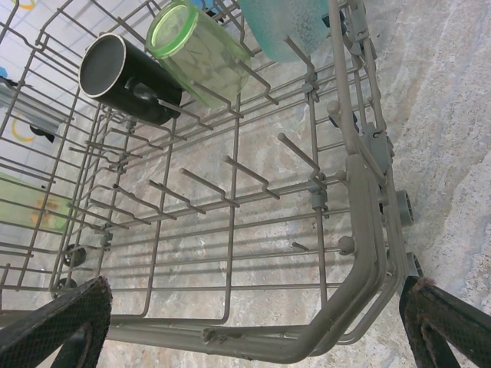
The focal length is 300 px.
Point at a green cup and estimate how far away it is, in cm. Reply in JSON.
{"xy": [202, 50], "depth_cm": 30.3}
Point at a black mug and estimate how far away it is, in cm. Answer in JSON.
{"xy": [123, 77], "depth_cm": 33.6}
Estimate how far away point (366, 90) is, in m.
0.292
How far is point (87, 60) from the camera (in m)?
0.366
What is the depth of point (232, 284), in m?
0.304
